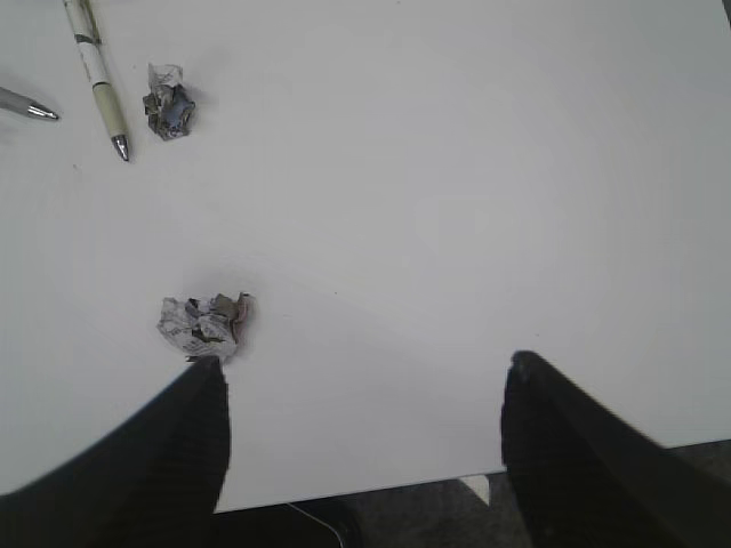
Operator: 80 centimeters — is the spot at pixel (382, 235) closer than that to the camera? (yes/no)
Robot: yes
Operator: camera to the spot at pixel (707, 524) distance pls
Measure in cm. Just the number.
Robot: 6.2
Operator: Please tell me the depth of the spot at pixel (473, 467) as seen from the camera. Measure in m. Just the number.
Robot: 0.322
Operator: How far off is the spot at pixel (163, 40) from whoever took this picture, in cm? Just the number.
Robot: 38.3
